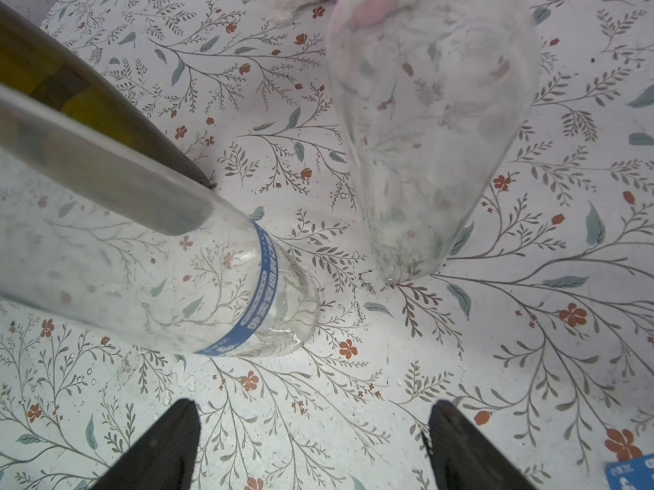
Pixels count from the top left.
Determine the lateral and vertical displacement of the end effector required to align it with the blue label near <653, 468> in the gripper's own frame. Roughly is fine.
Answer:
21 cm right; 11 cm down
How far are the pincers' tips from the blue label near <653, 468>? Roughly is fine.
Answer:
24 cm
